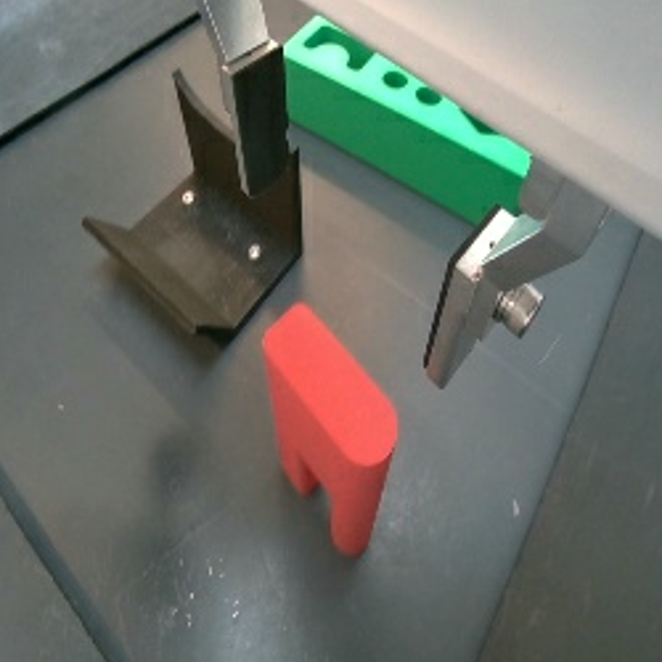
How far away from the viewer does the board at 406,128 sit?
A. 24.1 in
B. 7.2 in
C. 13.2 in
C.

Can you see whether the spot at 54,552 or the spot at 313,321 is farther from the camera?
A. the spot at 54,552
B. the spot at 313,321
A.

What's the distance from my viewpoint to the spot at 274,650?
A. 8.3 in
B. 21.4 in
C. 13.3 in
A.

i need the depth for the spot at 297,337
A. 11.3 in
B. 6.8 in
B.

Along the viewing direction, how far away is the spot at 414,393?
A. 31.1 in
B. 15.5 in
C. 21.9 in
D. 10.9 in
D.

